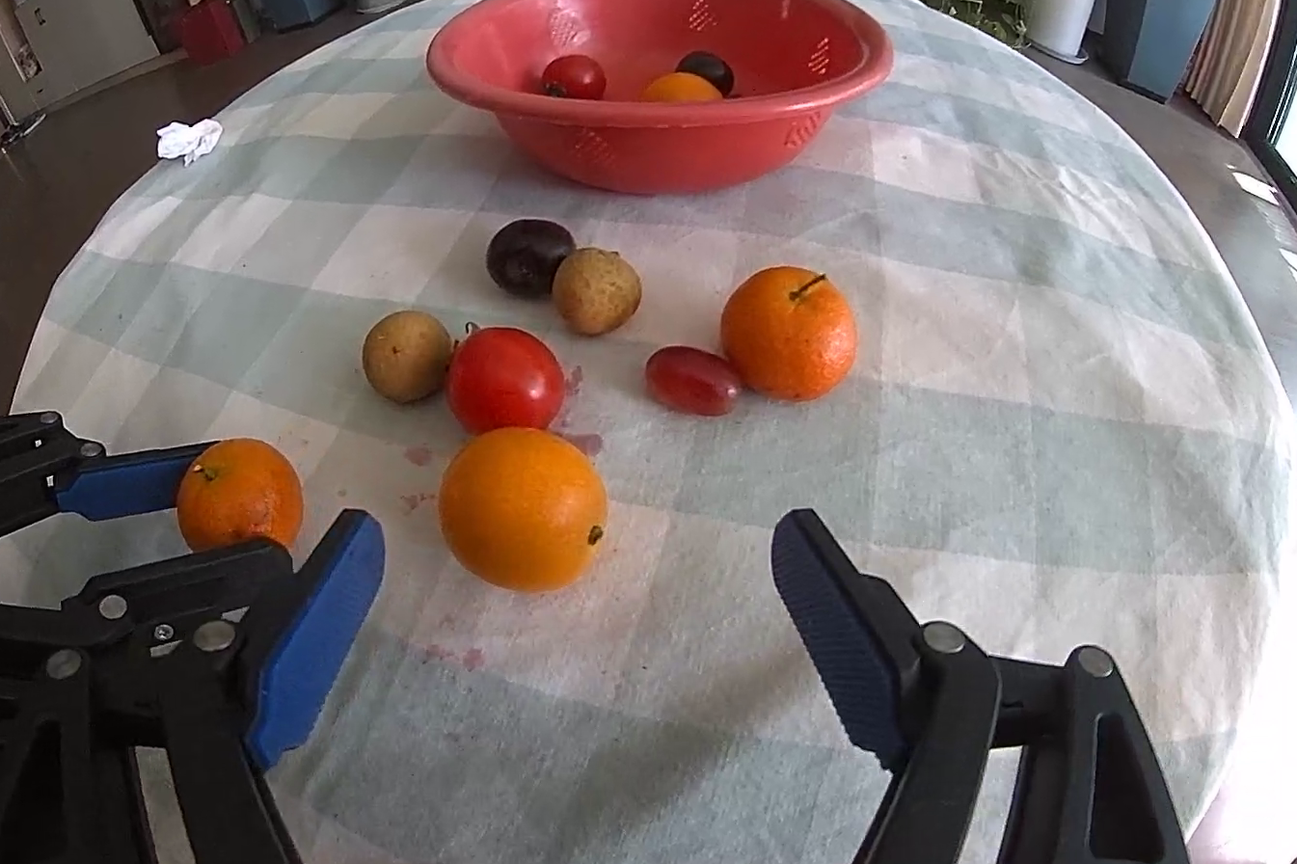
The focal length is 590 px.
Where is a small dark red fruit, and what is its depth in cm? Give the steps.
Location: (692, 380)
Edge pixels: (645, 372), (742, 388)
Size in pixels = √((742 − 645)² + (388 − 372)²) = 98 px
Actual size ≈ 2.7 cm
Distance = focal length × actual size / size in pixels = 590 × 2.7 / 98 = 16.3 cm
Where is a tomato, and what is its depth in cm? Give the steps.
Location: (504, 375)
Edge pixels: (446, 383), (563, 374)
Size in pixels = √((563 − 446)² + (383 − 374)²) = 117 px
Actual size ≈ 3.2 cm
Distance = focal length × actual size / size in pixels = 590 × 3.2 / 117 = 16.1 cm
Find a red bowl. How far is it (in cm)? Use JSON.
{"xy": [799, 49], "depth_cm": 24.7}
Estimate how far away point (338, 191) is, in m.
0.27
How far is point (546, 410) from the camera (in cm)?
15.5
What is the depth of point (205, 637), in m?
0.07
